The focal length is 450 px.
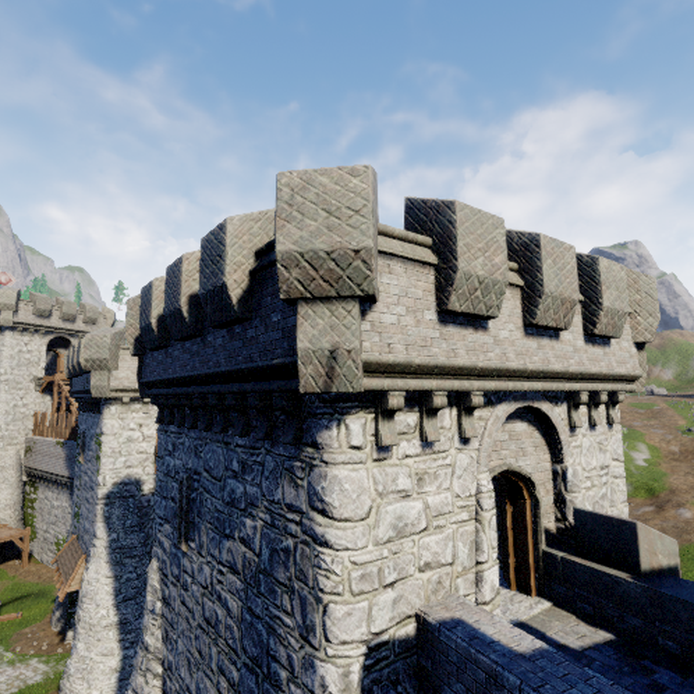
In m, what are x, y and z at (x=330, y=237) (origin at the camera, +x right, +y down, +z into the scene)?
(-0.22, -1.50, 6.03)

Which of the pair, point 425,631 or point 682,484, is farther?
point 682,484

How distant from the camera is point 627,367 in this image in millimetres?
11779

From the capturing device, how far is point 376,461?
701cm

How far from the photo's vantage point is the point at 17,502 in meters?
39.3

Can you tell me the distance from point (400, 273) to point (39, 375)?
4636 cm

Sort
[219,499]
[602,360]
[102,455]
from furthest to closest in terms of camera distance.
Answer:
[102,455] → [602,360] → [219,499]

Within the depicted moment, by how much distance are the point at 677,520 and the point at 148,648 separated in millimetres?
37291

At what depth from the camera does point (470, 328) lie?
7.95 metres

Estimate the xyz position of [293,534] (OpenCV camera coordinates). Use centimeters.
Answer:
(-87, 303, 731)

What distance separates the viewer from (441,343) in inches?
293

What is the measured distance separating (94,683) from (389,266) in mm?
24683

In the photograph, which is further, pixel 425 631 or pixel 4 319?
pixel 4 319

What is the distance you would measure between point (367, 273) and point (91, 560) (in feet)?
76.2

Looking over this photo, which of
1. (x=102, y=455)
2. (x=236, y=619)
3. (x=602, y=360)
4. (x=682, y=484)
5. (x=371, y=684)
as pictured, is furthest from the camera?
(x=682, y=484)

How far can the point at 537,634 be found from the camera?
8.32 metres

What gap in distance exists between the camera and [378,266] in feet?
22.1

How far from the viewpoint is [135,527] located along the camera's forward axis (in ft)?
74.4

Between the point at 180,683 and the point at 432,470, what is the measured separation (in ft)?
29.1

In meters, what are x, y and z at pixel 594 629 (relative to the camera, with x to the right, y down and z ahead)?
(4.66, 5.30, 8.56)

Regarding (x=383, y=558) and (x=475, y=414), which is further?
(x=475, y=414)

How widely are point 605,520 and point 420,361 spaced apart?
17.7 ft

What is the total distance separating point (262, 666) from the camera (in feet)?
25.8
